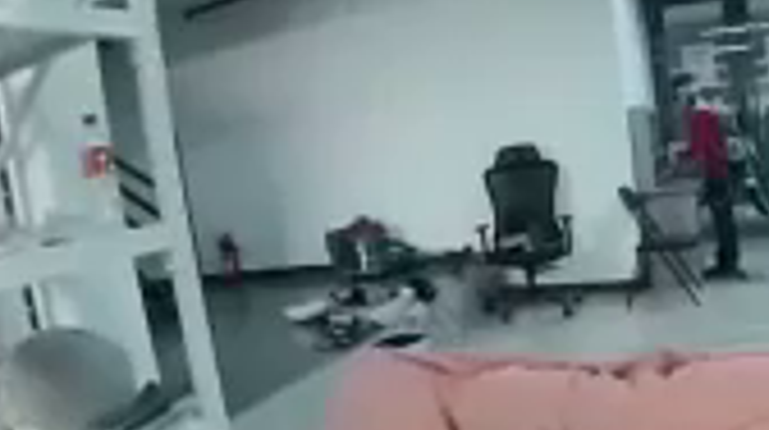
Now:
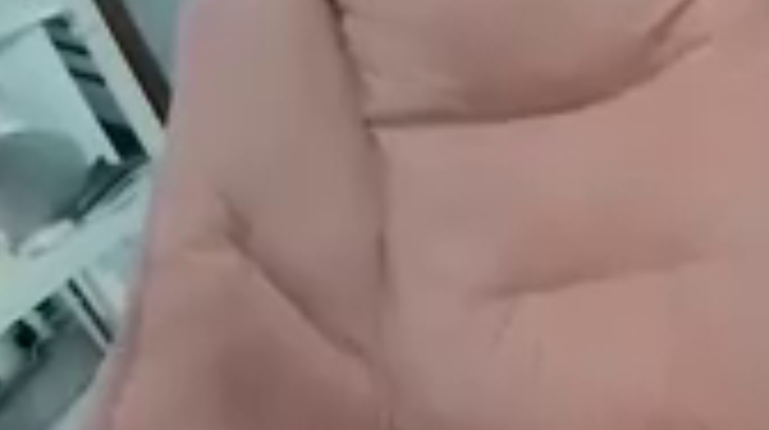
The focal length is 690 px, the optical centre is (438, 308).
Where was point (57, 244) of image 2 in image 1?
out of view
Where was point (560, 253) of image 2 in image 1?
out of view
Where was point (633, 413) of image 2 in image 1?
out of view
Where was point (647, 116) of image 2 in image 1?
out of view
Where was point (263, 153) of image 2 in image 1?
out of view
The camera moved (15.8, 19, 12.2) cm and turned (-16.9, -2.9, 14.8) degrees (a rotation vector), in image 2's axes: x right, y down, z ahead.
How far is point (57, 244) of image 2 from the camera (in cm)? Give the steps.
Match in image 1: out of view, so can't triangulate
Depth by eye ≈ 115.8 cm
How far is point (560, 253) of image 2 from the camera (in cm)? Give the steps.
Match in image 1: out of view, so can't triangulate
Depth by eye ≈ 51.1 cm
